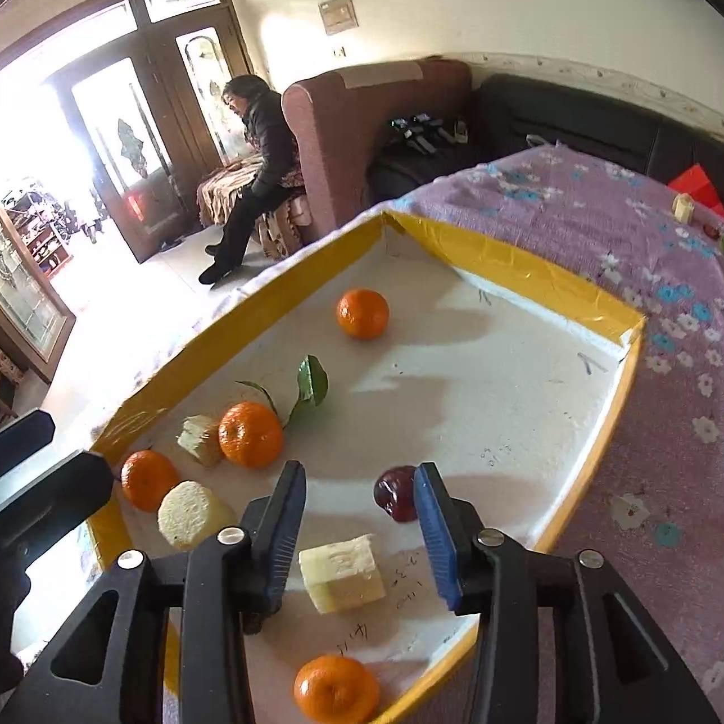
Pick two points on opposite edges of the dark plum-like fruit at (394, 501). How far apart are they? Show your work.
Actual span ~ 2.6 cm
Edge pixels: (393, 467), (395, 521)
Span in pixels = sqrt((395 - 393)**2 + (521 - 467)**2) = 54 px
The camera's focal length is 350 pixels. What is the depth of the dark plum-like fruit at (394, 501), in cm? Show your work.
Depth = focal length * actual span / span in pixels = 350 * 2.6 / 54 = 16.9 cm
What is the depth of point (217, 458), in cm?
19.2
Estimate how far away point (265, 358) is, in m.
0.241
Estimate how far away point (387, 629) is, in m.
0.127
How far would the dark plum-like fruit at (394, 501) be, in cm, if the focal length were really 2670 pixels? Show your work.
Depth = focal length * actual span / span in pixels = 2670 * 2.6 / 54 = 128.6 cm
